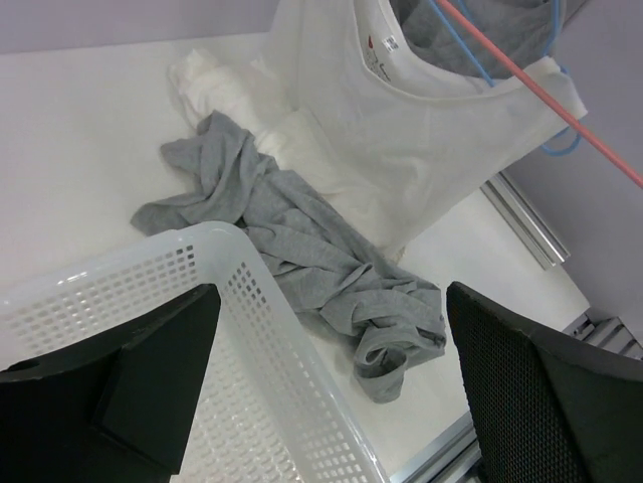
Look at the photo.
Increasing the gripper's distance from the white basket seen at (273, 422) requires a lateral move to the right.
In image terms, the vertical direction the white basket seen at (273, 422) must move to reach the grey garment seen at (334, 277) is up.
